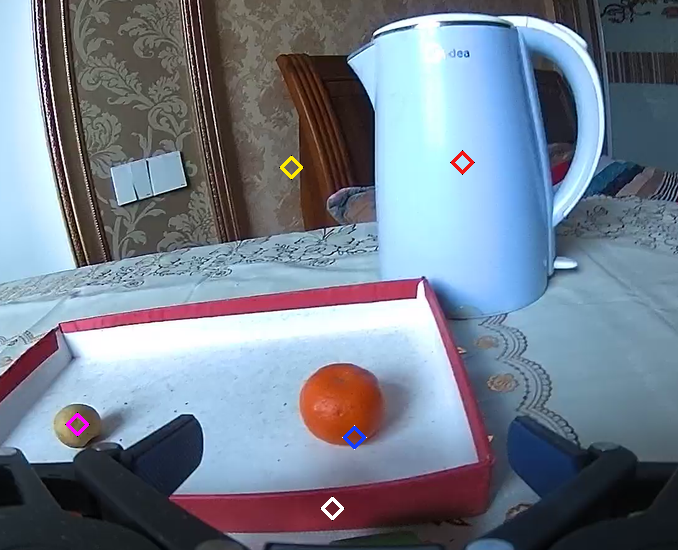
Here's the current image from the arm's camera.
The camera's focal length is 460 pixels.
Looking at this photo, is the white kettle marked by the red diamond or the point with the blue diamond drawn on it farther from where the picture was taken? white kettle marked by the red diamond
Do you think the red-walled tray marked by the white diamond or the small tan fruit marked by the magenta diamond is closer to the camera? red-walled tray
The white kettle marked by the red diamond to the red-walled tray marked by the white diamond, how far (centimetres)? 25.2
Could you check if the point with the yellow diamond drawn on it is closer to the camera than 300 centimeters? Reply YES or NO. YES
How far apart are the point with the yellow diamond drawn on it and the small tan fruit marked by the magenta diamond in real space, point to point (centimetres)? 111.6
